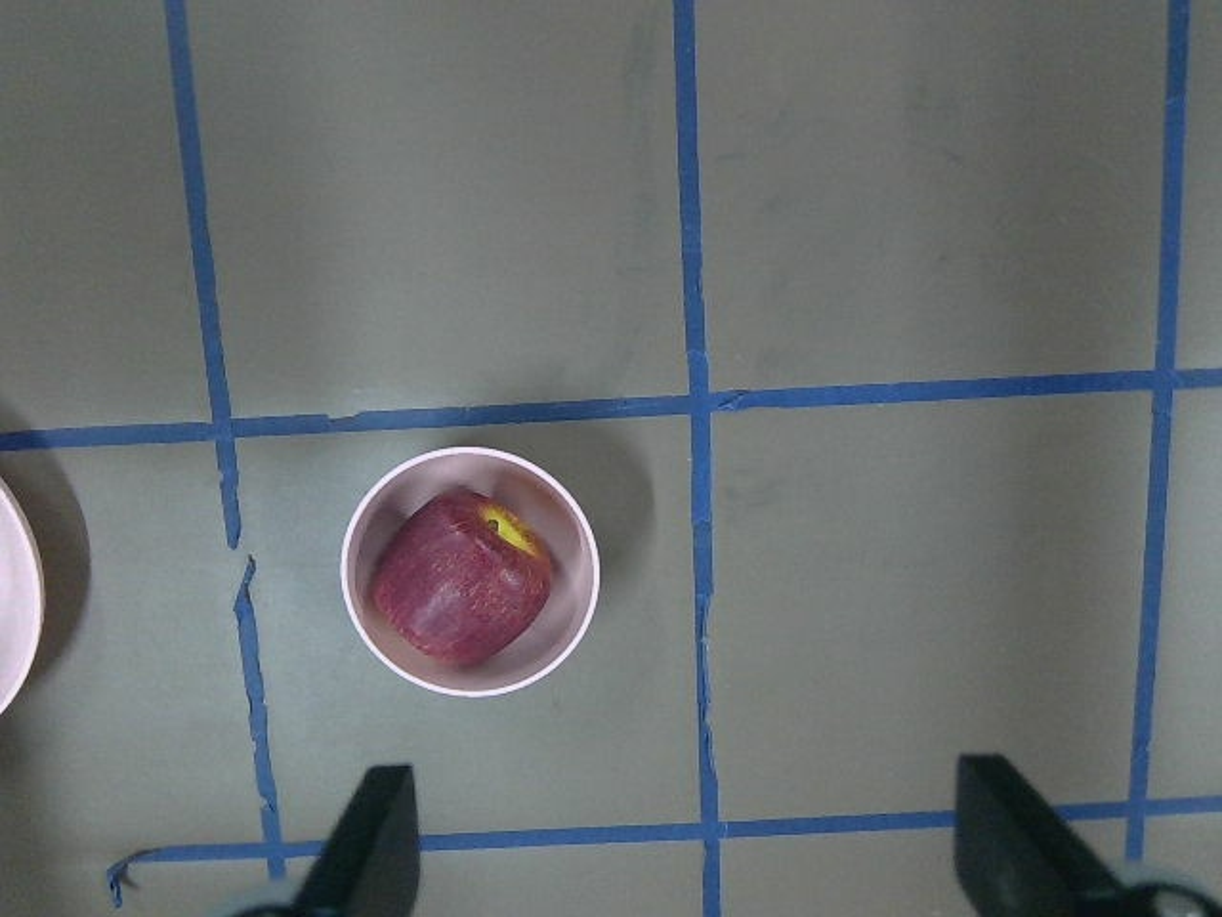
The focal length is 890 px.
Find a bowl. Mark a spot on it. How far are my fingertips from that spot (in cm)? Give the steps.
Where the fingertips would meet: pixel (680, 780), depth ≈ 16.0 cm
Bowl: pixel (503, 476), depth ≈ 43.8 cm
Forward = object depth − fingertip depth = 43.8 − 16.0 = 27.8 cm
Right of the fingertips ≈ -6.7 cm
Down from the fingertips ≈ -5.0 cm
Distance = √(forward² + right² + down²) = √(27.8² + (-6.7)² + (-5.0)²) = 29.0 cm
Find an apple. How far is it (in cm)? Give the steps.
Pixel: (464, 572)
Edges: (405, 635), (519, 520)
Span in the image = √((519 − 405)² + (635 − 520)²) = 162 px
True span ≈ 7.5 cm
Depth = focal length × true span ÷ span in the image = 890 × 7.5 ÷ 162 = 41.2 cm
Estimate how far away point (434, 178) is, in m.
0.428
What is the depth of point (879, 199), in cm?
42.9
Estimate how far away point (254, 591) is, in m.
0.465
